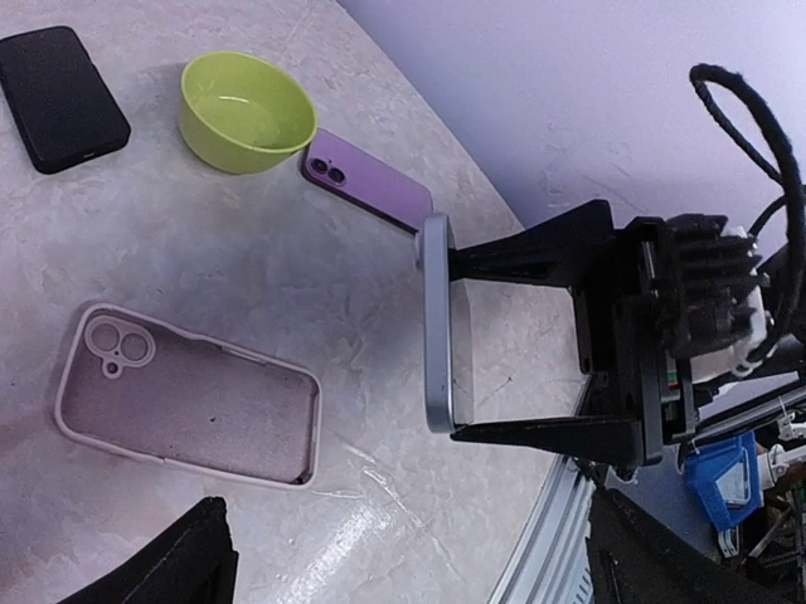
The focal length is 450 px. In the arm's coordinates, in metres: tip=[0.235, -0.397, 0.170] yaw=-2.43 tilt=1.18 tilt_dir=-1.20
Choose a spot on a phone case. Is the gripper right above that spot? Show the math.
Phone case: pixel (189, 403)
Where the gripper would land: (217, 538)
Offset right in the picture ~ -0.026 m
Offset up in the picture ~ 0.071 m
Picture right, in the arm's axes = (cos(yaw), sin(yaw)) = (cos(-2.43), sin(-2.43)) = (-0.757, -0.653)
Picture up, in the arm's axes = (-sin(yaw), cos(yaw)) = (0.653, -0.757)
Move = offset right * picture right + offset up * picture up = -0.026 * (-0.757, -0.653) + 0.071 * (0.653, -0.757) = (0.066, -0.037) m
Target = tip + move = (0.235, -0.397) + (0.066, -0.037) = (0.301, -0.434) m
Length of the move = sqrt(0.066**2 + (-0.037)**2) = 0.076 m
Lined up (within 0.02 m)? 0.076 >= 0.02, so no
